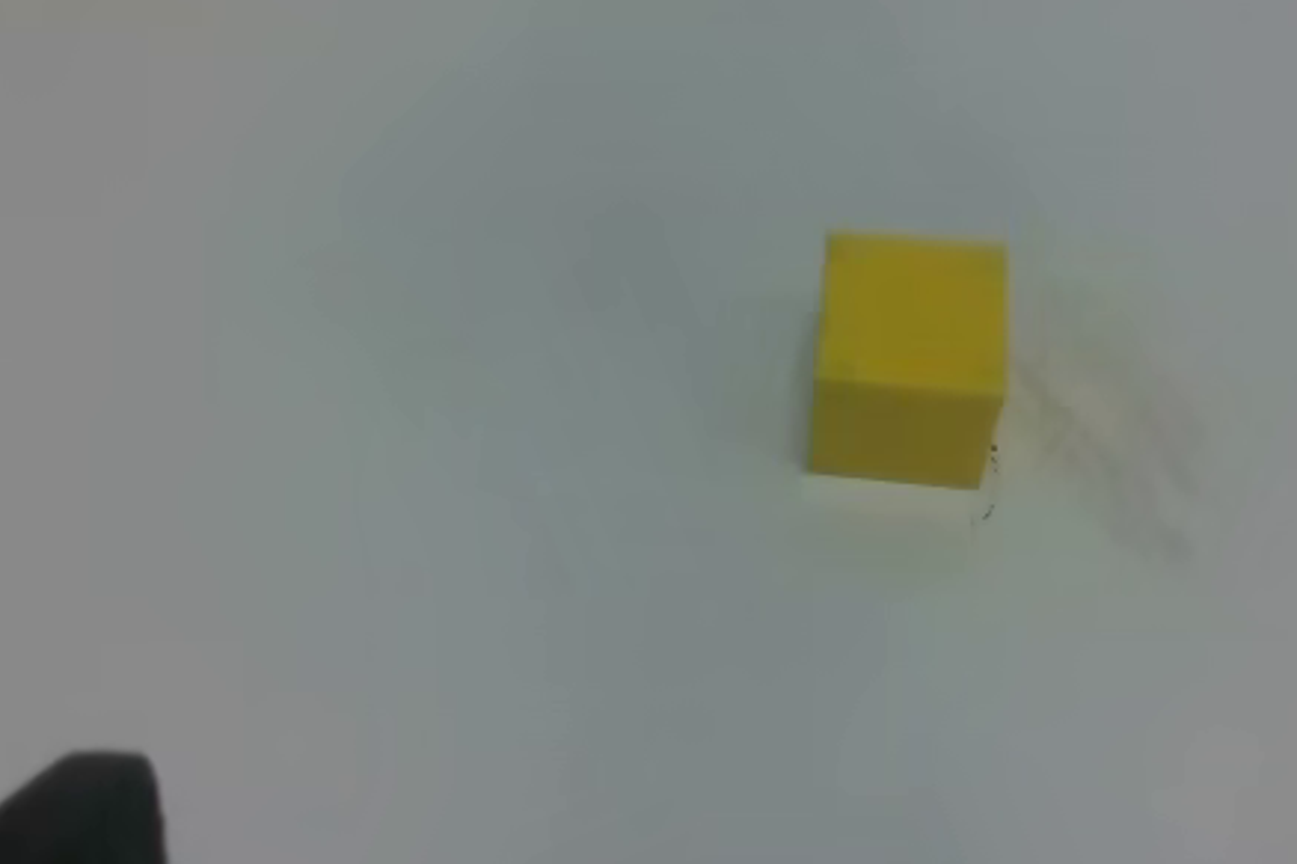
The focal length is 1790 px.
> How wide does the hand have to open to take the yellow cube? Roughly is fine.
40 millimetres
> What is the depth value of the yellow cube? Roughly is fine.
378 millimetres
